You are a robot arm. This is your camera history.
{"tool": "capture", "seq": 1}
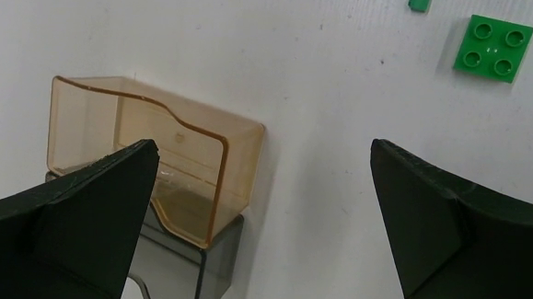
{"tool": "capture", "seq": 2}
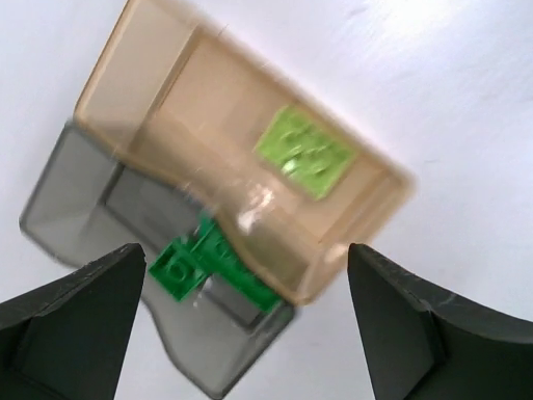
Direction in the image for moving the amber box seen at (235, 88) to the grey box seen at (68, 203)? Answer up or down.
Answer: down
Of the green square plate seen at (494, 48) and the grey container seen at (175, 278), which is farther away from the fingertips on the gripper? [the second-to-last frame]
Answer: the grey container
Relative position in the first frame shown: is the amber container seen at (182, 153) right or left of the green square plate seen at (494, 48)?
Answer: left
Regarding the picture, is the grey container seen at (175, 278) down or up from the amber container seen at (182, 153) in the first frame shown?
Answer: down
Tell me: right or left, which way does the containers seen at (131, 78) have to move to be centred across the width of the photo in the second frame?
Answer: right
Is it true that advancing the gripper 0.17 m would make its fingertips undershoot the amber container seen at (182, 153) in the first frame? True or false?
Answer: false
